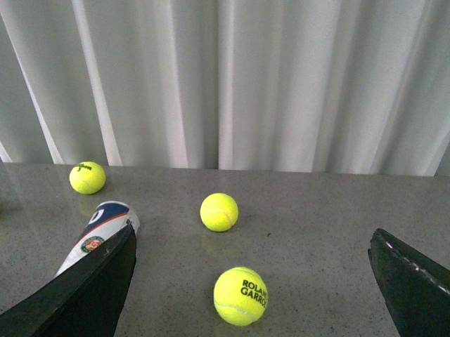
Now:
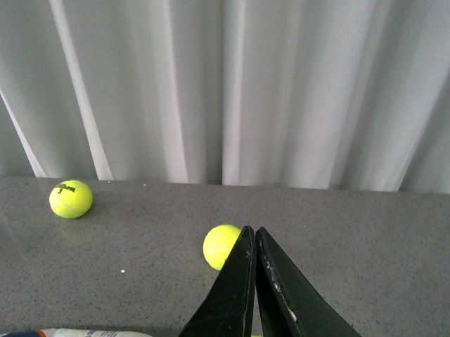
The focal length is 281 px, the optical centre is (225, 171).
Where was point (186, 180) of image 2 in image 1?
[187, 166]
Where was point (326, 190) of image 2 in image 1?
[310, 173]
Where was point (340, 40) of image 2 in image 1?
[314, 41]
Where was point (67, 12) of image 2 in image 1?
[89, 20]
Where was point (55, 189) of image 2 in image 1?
[74, 168]
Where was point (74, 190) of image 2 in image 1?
[90, 169]
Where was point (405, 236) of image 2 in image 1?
[375, 207]
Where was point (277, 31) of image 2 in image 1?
[262, 34]
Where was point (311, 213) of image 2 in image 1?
[295, 191]
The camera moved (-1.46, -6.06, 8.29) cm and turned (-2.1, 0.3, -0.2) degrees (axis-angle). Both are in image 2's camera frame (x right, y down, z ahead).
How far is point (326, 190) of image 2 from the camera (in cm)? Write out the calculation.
In image 1: (310, 173)
Lens distortion: small
Without the rotation = (310, 173) rotated by (2.1, -0.3, 0.2) degrees = (308, 163)
Disparity in y = 163 - 190 = -27 px
Pixels from centre = 163 - 171 = -8 px
Depth = (focal length × move down - pixels from centre × move ahead) / disparity = (281 × (-6.06) - (-8) × 8.29) / (-27) = (-1702.86 - (-66.32)) / (-27) = -1636.54 / (-27) = 60.6 cm
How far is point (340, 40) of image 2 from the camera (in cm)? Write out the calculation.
In image 1: (314, 41)
Lens distortion: small
Without the rotation = (314, 41) rotated by (2.1, -0.3, 0.2) degrees = (314, 29)
Disparity in x = 314 - 340 = -26 px
Pixels from centre = 314 - 225 = 89 px
Depth = (focal length × move right - pixels from centre × move ahead) / disparity = (281 × (-1.46) - 89 × 8.29) / (-26) = (-410.26 - 737.81) / (-26) = -1148.07 / (-26) = 44.2 cm
